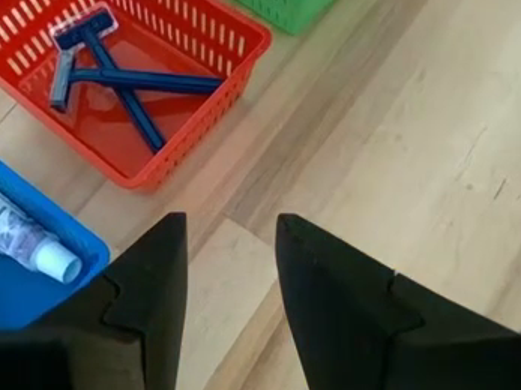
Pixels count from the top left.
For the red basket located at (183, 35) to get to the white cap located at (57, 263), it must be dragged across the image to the left.
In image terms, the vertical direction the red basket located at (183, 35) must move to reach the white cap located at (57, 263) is down.
